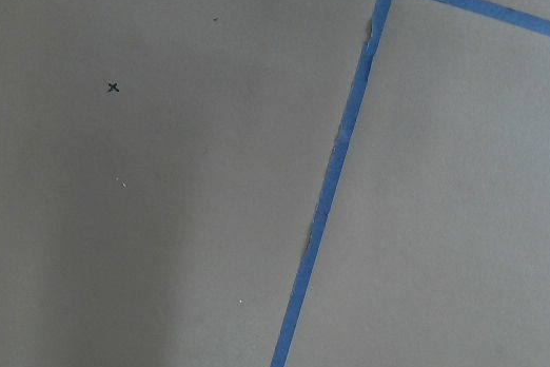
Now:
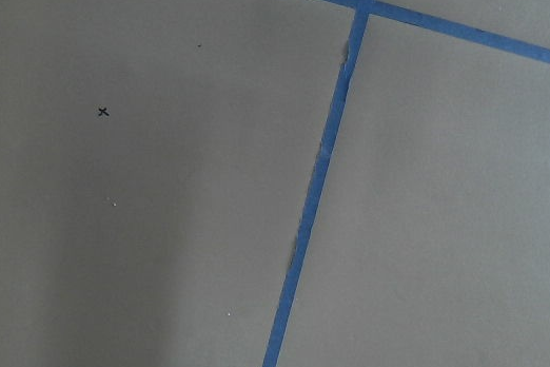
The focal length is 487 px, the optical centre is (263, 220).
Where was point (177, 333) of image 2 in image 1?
[186, 319]
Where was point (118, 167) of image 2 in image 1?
[128, 145]
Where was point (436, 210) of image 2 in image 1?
[458, 198]
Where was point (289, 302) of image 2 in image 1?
[302, 289]
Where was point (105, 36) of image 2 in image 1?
[117, 7]
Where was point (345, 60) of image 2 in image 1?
[368, 38]
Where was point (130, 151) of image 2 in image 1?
[140, 129]
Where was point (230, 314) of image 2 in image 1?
[241, 301]
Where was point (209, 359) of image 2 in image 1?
[218, 346]
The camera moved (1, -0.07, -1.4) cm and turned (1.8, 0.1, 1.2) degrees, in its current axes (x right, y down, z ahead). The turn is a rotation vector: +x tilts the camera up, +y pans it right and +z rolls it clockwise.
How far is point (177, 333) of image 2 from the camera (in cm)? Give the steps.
Same point in image 1: (186, 319)
Lens distortion: small
Without the rotation = (186, 319) rotated by (-1.8, -0.1, -1.2) degrees = (187, 337)
Parallax in x = 187 - 177 = 10 px
Pixels from centre = 187 - 263 = -76 px
Depth = (focal length * move right - pixels from centre * move ahead) / parallax = (487 * 1 - (-76) * (-1.4)) / 10 = (487 - 106.4) / 10 = 380.6 / 10 = 38.1 cm
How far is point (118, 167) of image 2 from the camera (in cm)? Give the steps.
Same point in image 1: (128, 145)
Lens distortion: small
Without the rotation = (128, 145) rotated by (-1.8, -0.1, -1.2) degrees = (126, 163)
Parallax in x = 126 - 118 = 8 px, too small to triangulate
Estimated depth ~ 36.1 cm
